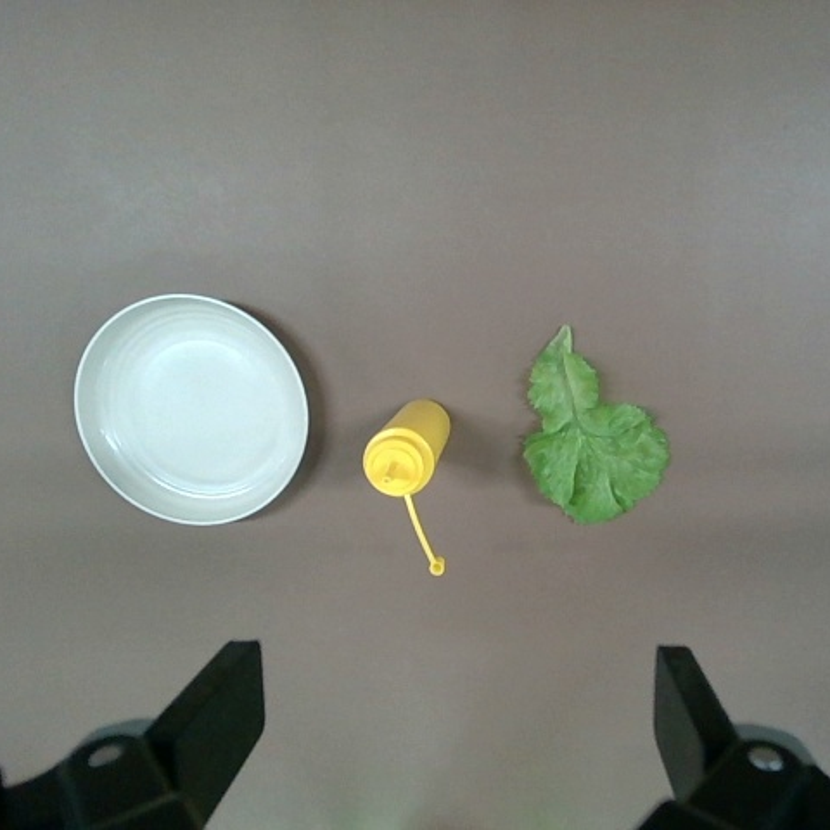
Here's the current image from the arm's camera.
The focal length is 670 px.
1. If the arm picks up the yellow squeeze bottle at (405, 446) and sets it down on the green lettuce leaf, is its sideways motion in the image rightward?
(A) no (B) yes
B
2. Using column numbers that increase to the right, is the column of the green lettuce leaf the smaller number compared with the yellow squeeze bottle at (405, 446)?
(A) yes (B) no
B
